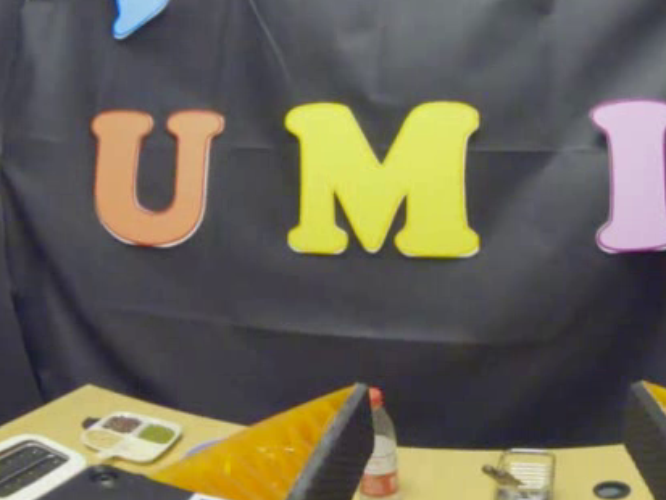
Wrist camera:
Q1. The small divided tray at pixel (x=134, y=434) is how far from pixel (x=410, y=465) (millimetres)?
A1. 493 millimetres.

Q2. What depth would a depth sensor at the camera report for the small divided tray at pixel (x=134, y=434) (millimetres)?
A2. 846 millimetres.

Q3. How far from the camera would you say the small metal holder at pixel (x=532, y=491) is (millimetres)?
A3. 588 millimetres.

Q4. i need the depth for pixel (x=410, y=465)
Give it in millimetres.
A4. 792 millimetres.

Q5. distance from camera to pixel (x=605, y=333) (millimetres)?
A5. 867 millimetres.

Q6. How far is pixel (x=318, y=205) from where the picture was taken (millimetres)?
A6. 984 millimetres.

